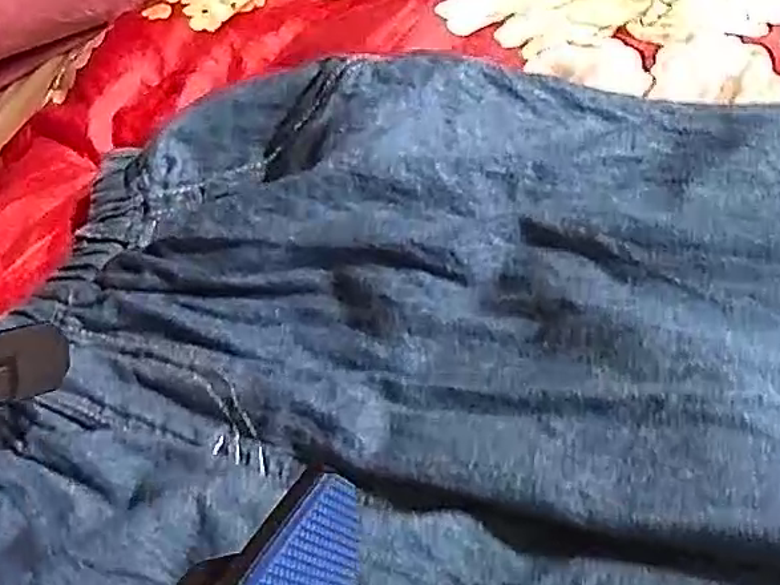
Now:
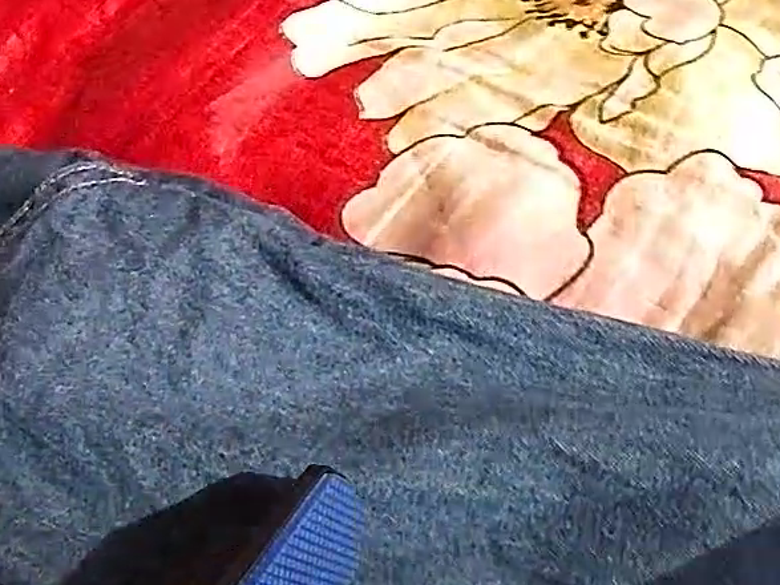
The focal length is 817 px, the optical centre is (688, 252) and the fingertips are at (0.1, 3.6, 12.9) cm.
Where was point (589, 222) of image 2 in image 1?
[649, 66]
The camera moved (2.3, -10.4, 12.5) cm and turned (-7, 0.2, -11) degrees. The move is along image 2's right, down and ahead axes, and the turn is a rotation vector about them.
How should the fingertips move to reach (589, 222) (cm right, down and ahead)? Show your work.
Same point in image 1: (649, 66)
Lens distortion: small
With the camera's turn undone = (649, 66) rotated by (7, -0.2, 11) degrees = (692, -46)
Disparity in y = -46 - 222 = -268 px
Pixels from centre = -46 - 252 = -298 px
Depth = (focal length × move down - pixels from centre × move ahead) / disparity = (817 × (-10.4) - (-298) × 12.5) / (-268) = (-8496.8 - (-3725)) / (-268) = -4771.8 / (-268) = 17.8 cm
Right of the camera = (x - centre x) × depth / focal length = (589 - 688) × 17.8 / 817 = -2.2 cm
Down from the camera = (y - centre y) × depth / focal length = (222 - 252) × 17.8 / 817 = -0.7 cm
Offset = (right, down, depth) - fingertips = (-2.2, -0.7, 17.8) - (0.1, 3.6, 12.9) = (-2.3, -4.3, 4.9) cm
Between the fingers? no
